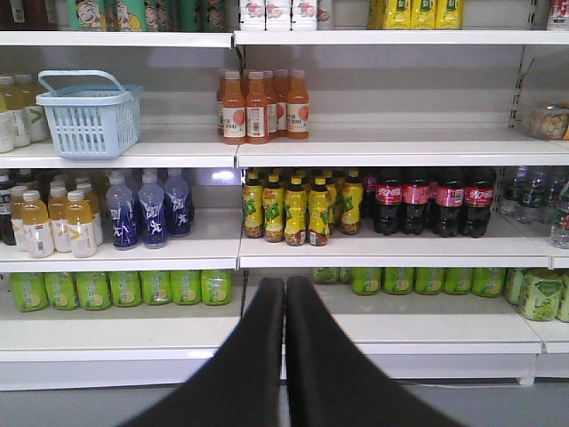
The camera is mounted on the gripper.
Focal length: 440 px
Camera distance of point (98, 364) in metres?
It's roughly 1.29m from the lens.
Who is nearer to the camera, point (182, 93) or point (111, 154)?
Going with point (111, 154).
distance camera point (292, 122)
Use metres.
Somewhere near 1.30m.
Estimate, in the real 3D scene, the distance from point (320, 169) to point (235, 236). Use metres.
0.34m or so.
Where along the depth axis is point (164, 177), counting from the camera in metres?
Somewhere near 1.35m.
